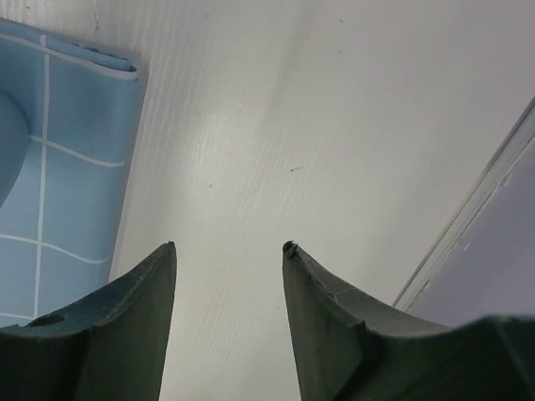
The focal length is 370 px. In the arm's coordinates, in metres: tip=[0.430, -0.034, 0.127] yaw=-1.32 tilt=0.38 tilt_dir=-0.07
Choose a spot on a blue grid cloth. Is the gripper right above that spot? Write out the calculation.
Blue grid cloth: pixel (43, 254)
Where the gripper would land: (208, 145)
Error right in the image ≈ -0.127 m
Error up in the image ≈ -0.081 m
Image right, in the arm's axes = (cos(yaw), sin(yaw)) = (cos(-1.32), sin(-1.32)) = (0.248, -0.969)
Image up, in the arm's axes = (-sin(yaw), cos(yaw)) = (0.969, 0.248)
Move = error right · image right + error up · image up = -0.127 · (0.248, -0.969) + (-0.081) · (0.969, 0.248) = (-0.110, 0.103) m
Goal = tip + move = (0.430, -0.034) + (-0.110, 0.103) = (0.320, 0.069) m
Distance to move = √((-0.110)² + 0.103²) = 0.151 m
Lined up (within 0.02 m)? 0.151 ≥ 0.02, so no
